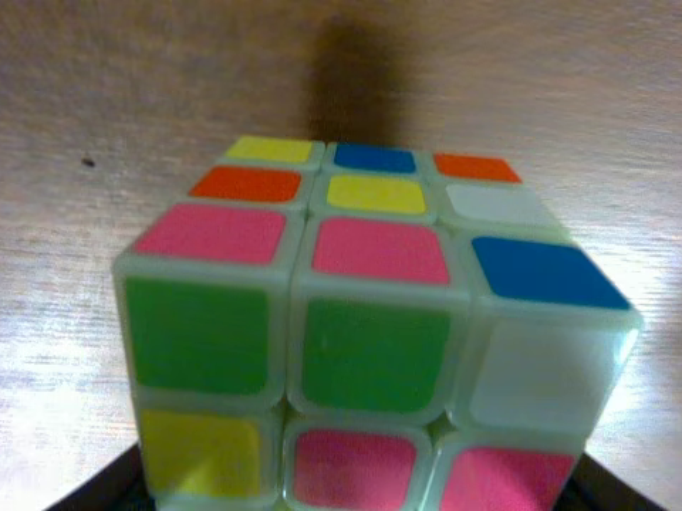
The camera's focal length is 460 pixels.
<question>What's the camera depth reading for the multicoloured puzzle cube near [368, 327]? Round it.</question>
<answer>I'd say 0.05m.</answer>
<question>Camera distance of pixel [318, 399]? Round it.</question>
<answer>Roughly 0.06m.</answer>
<question>is pixel [95, 145] further away than 0.18m from cam</question>
<answer>No</answer>
<question>How far from the camera would you say pixel [39, 92] is? Round it.</question>
<answer>Close to 0.11m.</answer>
<question>Tell me the distance from the camera to pixel [158, 118]. Round it.</question>
<answer>Depth: 0.11m.</answer>
